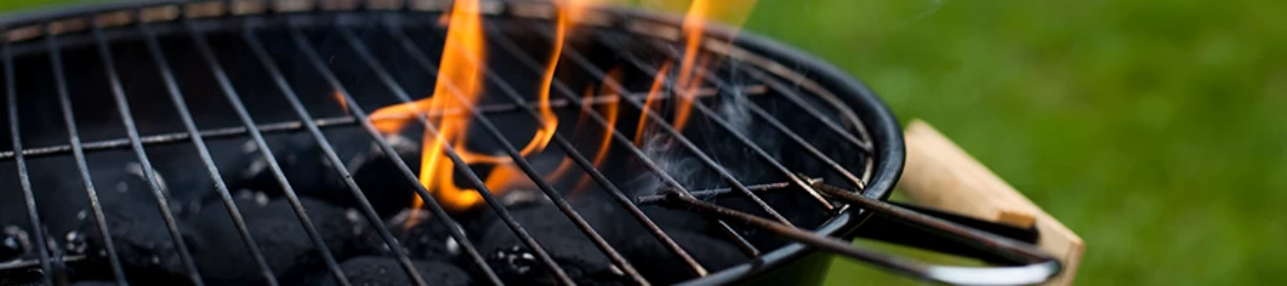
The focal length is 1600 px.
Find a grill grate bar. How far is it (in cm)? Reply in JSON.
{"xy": [581, 159], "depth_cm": 50.0}
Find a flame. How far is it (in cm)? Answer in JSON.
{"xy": [651, 102], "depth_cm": 56.1}
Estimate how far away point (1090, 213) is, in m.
0.78
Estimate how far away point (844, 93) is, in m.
0.56
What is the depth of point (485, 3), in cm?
65.4
